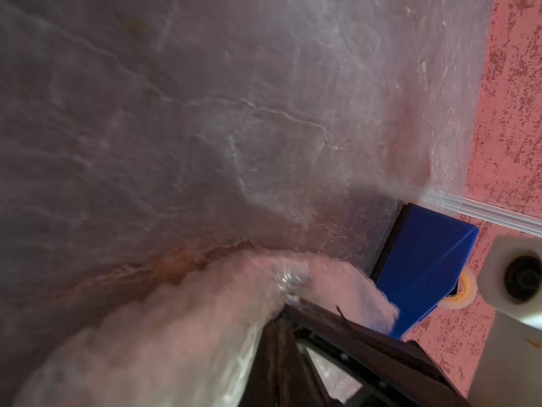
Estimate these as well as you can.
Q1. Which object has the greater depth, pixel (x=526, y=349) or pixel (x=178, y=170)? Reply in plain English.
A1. Pixel (x=526, y=349) is deeper.

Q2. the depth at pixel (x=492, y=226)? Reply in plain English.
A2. Maybe 0.623 m.

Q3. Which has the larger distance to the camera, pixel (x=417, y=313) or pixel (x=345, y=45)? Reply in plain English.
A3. Pixel (x=417, y=313) is the more distant one.

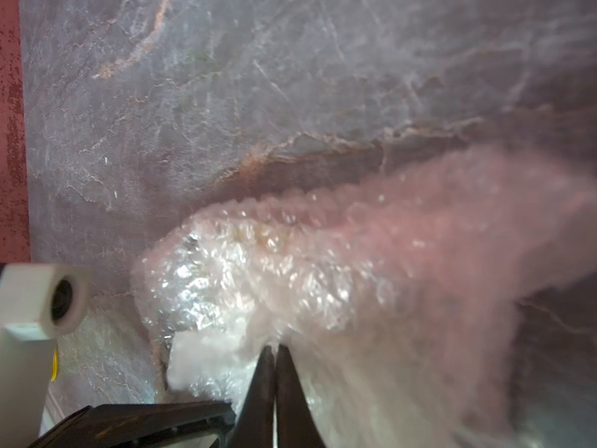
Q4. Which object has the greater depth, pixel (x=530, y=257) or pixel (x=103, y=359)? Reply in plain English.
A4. Pixel (x=103, y=359) is deeper.

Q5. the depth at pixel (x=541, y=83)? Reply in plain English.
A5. Maybe 0.076 m.

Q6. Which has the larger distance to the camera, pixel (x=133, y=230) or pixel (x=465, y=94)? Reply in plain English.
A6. Pixel (x=133, y=230) is the more distant one.

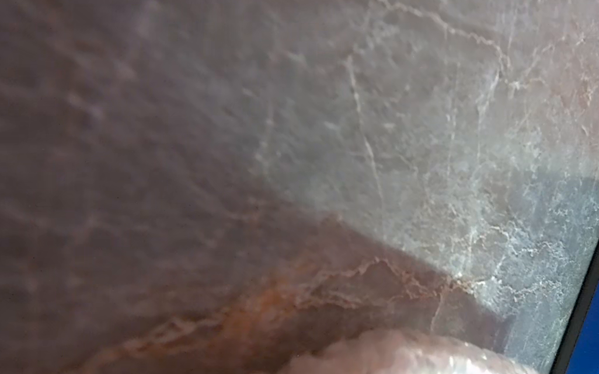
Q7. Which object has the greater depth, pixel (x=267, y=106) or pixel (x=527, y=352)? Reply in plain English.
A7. Pixel (x=527, y=352) is deeper.

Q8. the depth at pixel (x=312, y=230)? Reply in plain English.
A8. Maybe 0.077 m.

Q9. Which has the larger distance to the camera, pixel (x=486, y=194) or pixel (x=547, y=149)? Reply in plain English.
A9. Pixel (x=547, y=149) is the more distant one.

